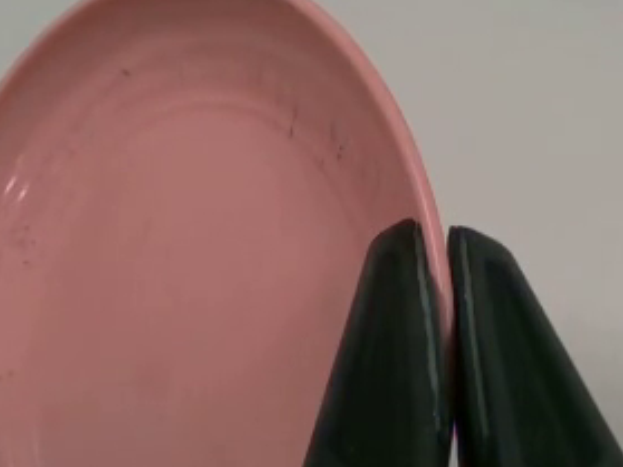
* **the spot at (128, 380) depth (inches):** 7
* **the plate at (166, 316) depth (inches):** 7
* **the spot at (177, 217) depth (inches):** 7
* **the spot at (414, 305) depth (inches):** 4
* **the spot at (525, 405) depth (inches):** 4
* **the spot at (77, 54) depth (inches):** 7
